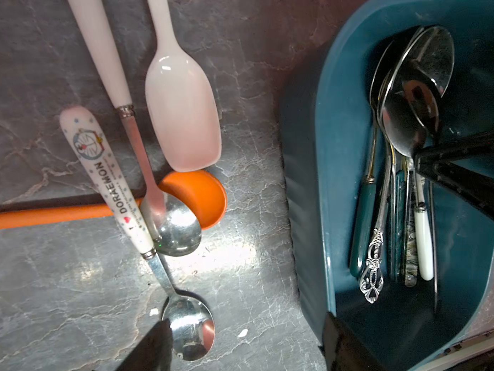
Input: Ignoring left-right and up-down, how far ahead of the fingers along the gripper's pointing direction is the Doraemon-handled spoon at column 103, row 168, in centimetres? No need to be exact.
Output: The axial distance from the jaws to the Doraemon-handled spoon at column 103, row 168 is 5cm.
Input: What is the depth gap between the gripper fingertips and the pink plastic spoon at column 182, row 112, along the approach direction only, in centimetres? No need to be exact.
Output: Looking down the gripper's axis, the fingertips are behind the pink plastic spoon at column 182, row 112 by 8cm.
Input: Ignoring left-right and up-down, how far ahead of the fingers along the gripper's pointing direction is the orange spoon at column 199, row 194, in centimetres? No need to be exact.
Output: Counting only the direction the gripper points, the orange spoon at column 199, row 194 is ahead of the jaw tips by 7cm.
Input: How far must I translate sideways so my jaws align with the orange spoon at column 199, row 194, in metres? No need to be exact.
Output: The lateral shift required before the jaws line up with the orange spoon at column 199, row 194 is 0.03m left.
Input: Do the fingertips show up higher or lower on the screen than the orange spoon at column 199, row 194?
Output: The fingertips are lower in the picture.
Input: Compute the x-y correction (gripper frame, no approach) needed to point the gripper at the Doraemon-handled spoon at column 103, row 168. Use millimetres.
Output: The sideways and vertical offset from the gripper's axis to the Doraemon-handled spoon at column 103, row 168 is 74mm left and 45mm up.
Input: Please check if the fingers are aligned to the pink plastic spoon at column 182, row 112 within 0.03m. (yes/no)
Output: no
